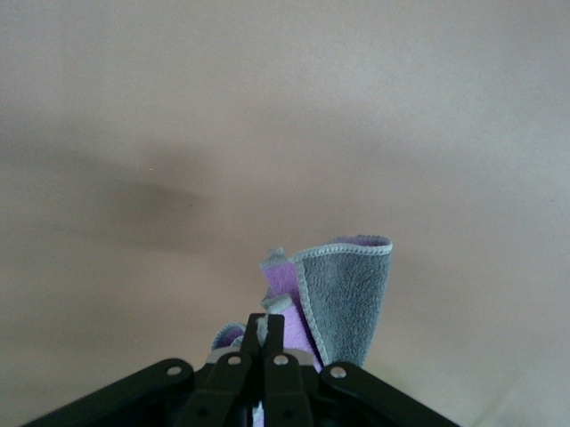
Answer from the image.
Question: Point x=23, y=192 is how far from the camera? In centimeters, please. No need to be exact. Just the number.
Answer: 36

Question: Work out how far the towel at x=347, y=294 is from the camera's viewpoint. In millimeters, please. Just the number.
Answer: 161

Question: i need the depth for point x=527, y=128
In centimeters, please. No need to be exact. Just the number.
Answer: 47

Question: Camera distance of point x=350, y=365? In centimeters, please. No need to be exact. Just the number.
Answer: 11

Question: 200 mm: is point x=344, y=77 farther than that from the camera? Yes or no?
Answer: yes

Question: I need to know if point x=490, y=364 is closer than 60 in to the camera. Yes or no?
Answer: yes

